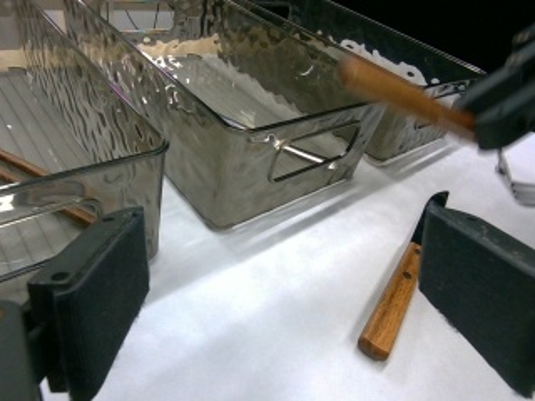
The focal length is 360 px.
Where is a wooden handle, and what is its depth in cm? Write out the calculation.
Pixel: (377, 338)
Opposite edges: (383, 295), (407, 307)
Size in the image = √((407 - 383)² + (307 - 295)²) = 27 px
Actual size ≈ 1.4 cm
Depth = focal length · actual size / size in the image = 360 · 1.4 / 27 = 18.7 cm
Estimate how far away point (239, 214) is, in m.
0.232
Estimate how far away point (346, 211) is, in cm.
27.7
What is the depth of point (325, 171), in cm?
27.0
